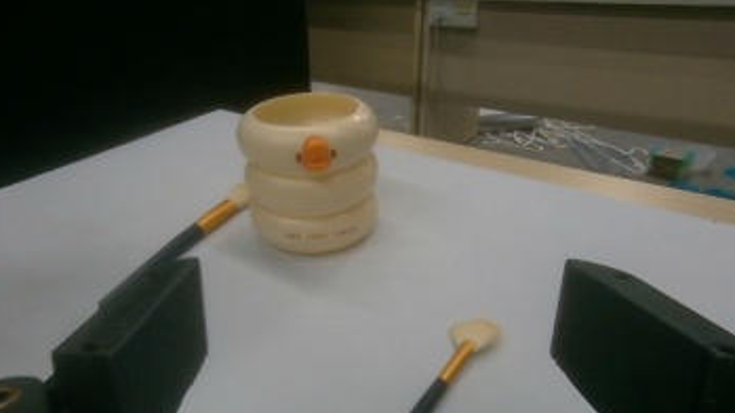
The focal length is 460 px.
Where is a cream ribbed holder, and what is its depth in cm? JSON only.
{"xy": [308, 133], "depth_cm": 29.4}
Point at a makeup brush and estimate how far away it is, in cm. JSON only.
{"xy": [474, 336], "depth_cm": 26.5}
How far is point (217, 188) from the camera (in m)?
0.451
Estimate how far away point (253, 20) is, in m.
1.269
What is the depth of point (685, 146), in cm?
190.0
